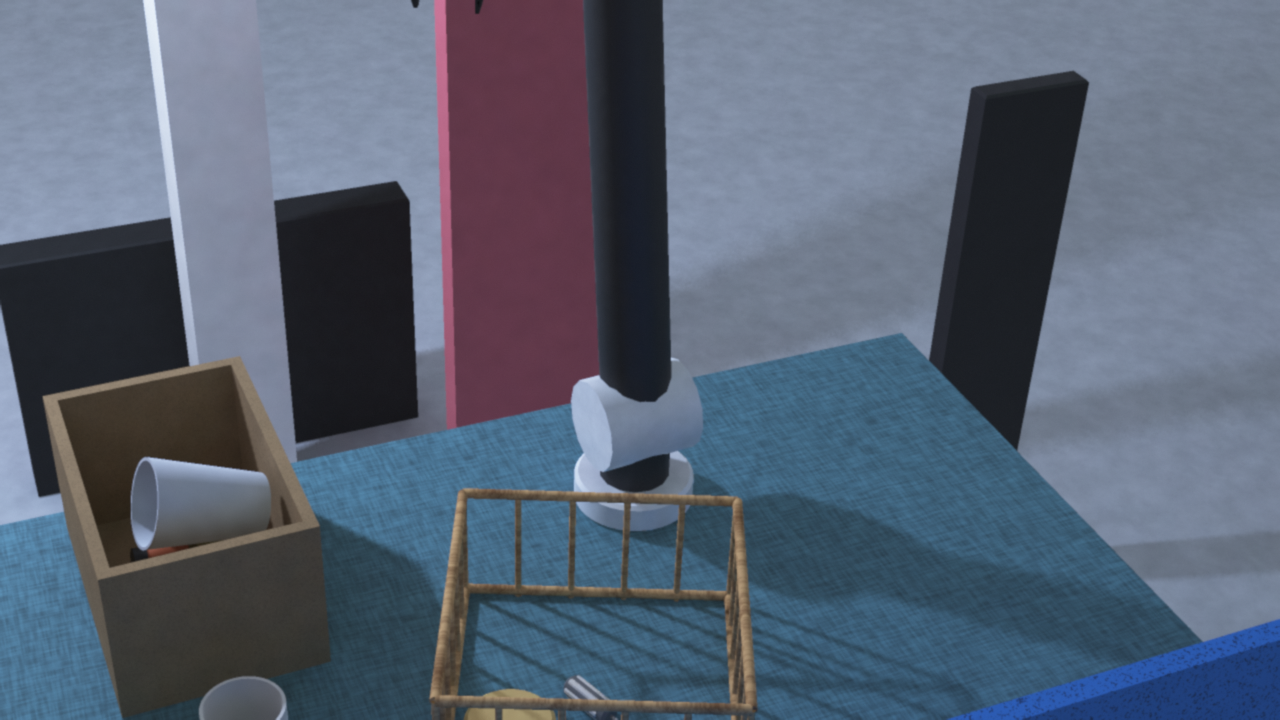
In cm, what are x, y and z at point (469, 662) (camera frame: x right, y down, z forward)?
(-16.6, 29.5, 173.2)

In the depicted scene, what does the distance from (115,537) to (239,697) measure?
35.1 cm

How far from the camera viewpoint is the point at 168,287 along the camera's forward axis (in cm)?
311.0

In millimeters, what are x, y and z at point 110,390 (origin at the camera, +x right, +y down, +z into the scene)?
(-536, 31, 1797)

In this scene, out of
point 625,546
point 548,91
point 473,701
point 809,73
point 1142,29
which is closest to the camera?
point 473,701

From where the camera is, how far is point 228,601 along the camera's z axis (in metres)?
1.632

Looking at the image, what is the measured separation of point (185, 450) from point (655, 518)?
1.649 feet

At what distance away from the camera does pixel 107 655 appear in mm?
1664

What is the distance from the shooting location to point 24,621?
1.756m

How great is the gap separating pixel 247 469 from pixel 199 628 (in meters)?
0.283

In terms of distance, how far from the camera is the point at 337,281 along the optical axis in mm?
3241

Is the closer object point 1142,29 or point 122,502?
point 122,502

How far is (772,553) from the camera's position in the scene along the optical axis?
1.885m

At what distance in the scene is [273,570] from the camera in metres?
1.635

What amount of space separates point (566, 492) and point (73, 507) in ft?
1.537

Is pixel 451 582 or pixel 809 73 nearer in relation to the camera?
pixel 451 582

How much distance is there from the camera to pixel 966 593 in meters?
1.843

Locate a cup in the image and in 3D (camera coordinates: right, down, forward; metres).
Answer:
(195,503), at (-0.414, 0.134, 1.651)
